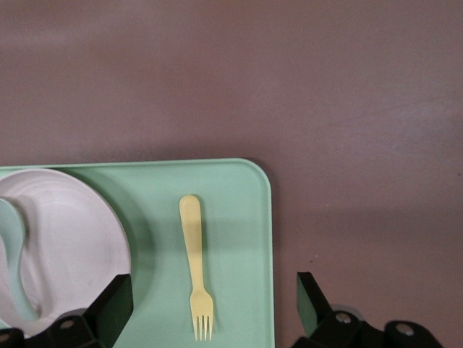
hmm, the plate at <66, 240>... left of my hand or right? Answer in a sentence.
The answer is left.
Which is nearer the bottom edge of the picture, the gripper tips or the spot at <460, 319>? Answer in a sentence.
The spot at <460, 319> is closer to the bottom edge than the gripper tips.
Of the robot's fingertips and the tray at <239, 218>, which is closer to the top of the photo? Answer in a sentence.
The tray at <239, 218> is nearer the top of the photo than the robot's fingertips.
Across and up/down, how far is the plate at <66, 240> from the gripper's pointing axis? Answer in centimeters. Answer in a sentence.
Shift 18.1 centimeters left and 3.3 centimeters down.
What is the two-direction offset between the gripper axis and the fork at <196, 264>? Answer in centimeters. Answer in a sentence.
You'd move 2.8 centimeters left and 5.4 centimeters down.
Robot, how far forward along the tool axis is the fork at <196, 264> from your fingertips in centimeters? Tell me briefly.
13.5 centimeters from the fingertips.
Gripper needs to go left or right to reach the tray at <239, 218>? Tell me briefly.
Hmm, right.
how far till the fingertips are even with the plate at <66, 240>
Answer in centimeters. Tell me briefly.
Still 15.6 centimeters.
